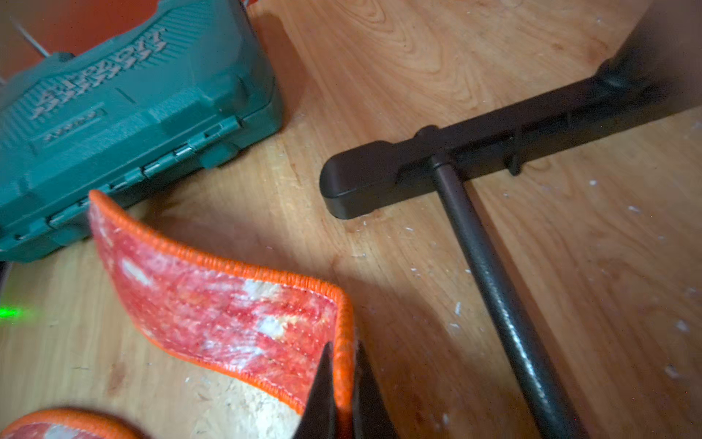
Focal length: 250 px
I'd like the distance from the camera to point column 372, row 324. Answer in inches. About 4.8 in.
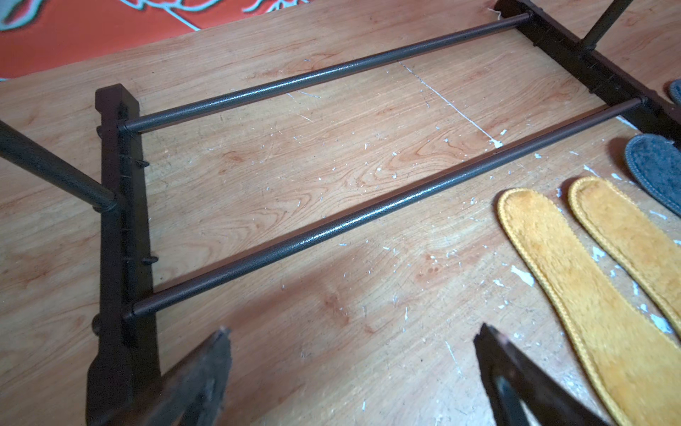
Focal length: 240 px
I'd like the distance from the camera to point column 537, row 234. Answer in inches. About 8.7 in.
